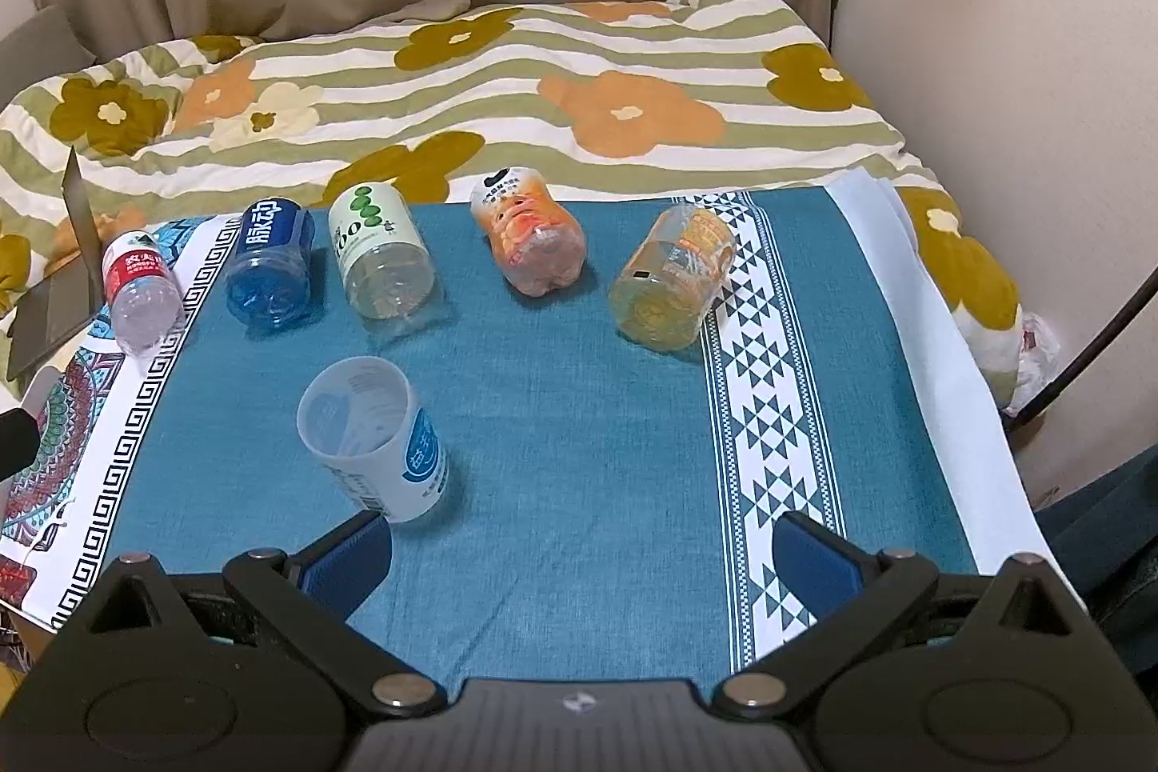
What's nearer the camera in this picture, the flowered quilt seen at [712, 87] or the blue bottle?
[a] the blue bottle
[b] the flowered quilt
Answer: [a]
Give an estimate of the distance between the flowered quilt seen at [712, 87] and the blue bottle seen at [268, 267].
[a] 0.498 m
[b] 0.813 m
[c] 1.328 m
Answer: [b]
How long does the cup measure from end to end?
[a] 0.129 m
[b] 0.060 m
[c] 0.190 m
[d] 0.088 m
Answer: [d]
